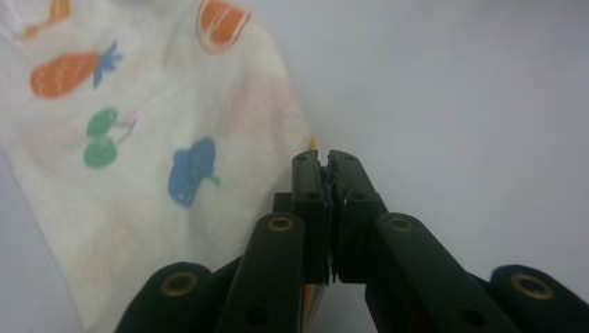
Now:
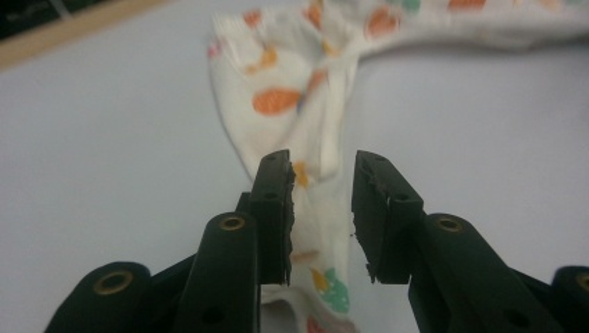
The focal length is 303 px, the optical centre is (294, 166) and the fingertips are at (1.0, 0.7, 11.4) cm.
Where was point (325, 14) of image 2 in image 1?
out of view
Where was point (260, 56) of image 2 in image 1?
[49, 8]
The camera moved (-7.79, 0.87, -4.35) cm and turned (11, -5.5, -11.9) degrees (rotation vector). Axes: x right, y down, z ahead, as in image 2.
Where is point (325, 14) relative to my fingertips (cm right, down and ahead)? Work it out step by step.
Same point in image 1: out of view, so can't triangulate
Depth by eye ≈ 26.1 cm
Right of the camera ≈ 2.7 cm
Down from the camera ≈ -13.3 cm
Offset = (right, down, depth) - fingertips = (2.7, -13.3, 26.1) - (1.0, 0.7, 11.4) = (1.7, -14.0, 14.7) cm
Is that point where the fingertips would close? no
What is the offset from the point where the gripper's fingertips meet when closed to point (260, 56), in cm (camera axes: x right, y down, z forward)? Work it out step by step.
Same point in image 1: (49, 8)
Lens distortion: small
With the camera's turn undone = (49, 8) rotated by (-11, 5.5, 11.9) degrees = (137, 46)
Shift in x = 137 - 260 = -123 px
Pixels from centre = 137 - 294 = -157 px
Depth = (focal length · move right - pixels from centre · move ahead) / shift = (303 · (-7.79) - (-157) · (-4.35)) / (-123) = (-2360.37 - 682.95) / (-123) = -3043.32 / (-123) = 24.7 cm
Right of the camera = (x - centre x) · depth / focal length = (260 - 294) · 24.7 / 303 = -2.8 cm
Down from the camera = (y - centre y) · depth / focal length = (56 - 166) · 24.7 / 303 = -9.0 cm
Offset = (right, down, depth) - fingertips = (-2.8, -9.0, 24.7) - (1.0, 0.7, 11.4) = (-3.8, -9.7, 13.3) cm
Is that point where the fingertips would close? no
